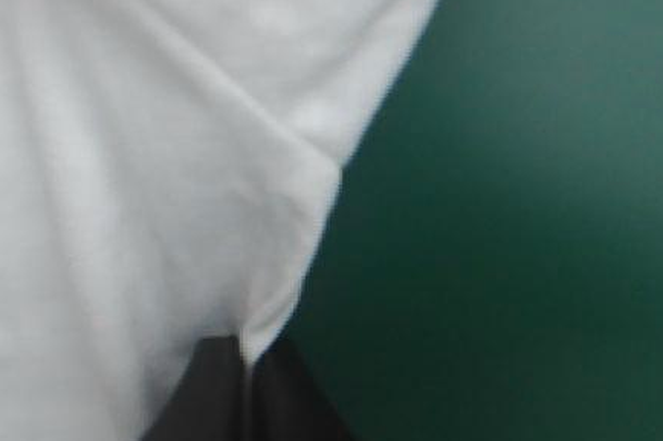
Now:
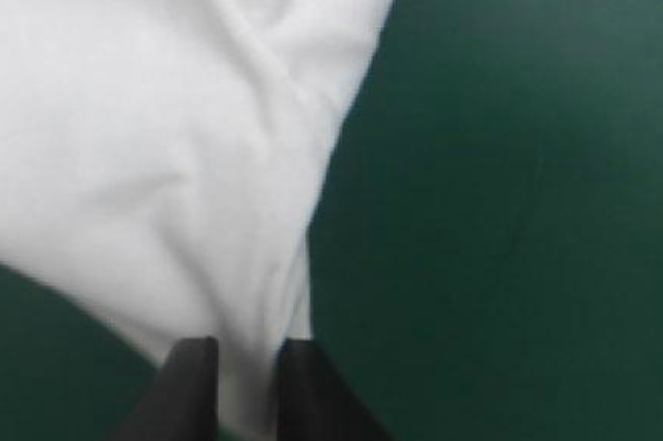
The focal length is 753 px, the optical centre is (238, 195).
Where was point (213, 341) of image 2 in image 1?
on the gripper
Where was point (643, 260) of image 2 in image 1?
out of view
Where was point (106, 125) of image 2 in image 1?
out of view
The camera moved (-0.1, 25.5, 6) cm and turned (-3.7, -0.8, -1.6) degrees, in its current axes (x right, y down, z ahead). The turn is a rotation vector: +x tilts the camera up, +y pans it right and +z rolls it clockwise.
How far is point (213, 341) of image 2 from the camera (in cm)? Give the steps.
Same point in image 1: it moves with the camera, so can't triangulate
Depth ~ 11.7 cm
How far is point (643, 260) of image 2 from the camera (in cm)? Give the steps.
Same point in image 1: out of view, so can't triangulate
Depth ~ 15.2 cm
